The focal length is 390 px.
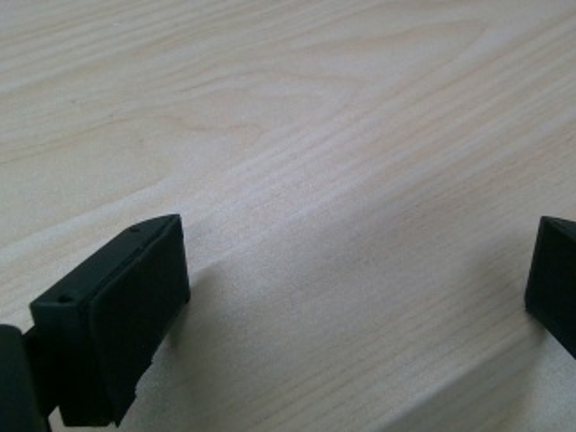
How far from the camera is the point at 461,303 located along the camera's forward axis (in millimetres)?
96

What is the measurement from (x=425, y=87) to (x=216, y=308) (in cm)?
9.7

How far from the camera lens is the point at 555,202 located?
10.6cm

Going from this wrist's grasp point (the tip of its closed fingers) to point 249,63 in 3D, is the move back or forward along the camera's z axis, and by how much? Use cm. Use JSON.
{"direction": "forward", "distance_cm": 2.8}

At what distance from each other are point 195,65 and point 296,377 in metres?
0.11

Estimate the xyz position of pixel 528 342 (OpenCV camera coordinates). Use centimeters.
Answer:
(5.8, 3.1, 9.0)

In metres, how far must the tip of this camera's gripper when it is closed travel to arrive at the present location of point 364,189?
0.01

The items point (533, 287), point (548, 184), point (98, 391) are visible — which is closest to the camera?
point (98, 391)

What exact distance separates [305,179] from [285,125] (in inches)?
0.85

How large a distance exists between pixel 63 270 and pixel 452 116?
0.406ft

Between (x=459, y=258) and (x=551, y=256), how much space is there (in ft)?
0.09

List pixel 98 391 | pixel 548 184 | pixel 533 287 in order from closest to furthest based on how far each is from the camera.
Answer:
pixel 98 391, pixel 533 287, pixel 548 184

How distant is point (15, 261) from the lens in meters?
0.11

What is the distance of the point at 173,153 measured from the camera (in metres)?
0.12

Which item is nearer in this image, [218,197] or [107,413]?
[107,413]

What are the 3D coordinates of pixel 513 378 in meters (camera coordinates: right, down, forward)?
(0.053, 0.038, 0.087)

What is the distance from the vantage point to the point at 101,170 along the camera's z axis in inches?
4.90

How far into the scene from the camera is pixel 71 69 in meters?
0.15

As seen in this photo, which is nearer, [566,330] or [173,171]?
[566,330]

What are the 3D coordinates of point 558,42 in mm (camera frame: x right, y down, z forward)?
(100, -64, 135)

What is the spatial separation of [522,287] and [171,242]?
8.7cm

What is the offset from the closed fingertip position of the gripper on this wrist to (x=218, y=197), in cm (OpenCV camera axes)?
(-4.0, -1.3, 0.4)

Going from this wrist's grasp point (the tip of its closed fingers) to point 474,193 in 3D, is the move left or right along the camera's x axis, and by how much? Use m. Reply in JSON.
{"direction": "right", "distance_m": 0.035}

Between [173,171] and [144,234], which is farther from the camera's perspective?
[173,171]

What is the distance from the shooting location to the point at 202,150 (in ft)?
0.41

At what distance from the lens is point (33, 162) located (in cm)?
12.8

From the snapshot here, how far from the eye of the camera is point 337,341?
0.10 meters
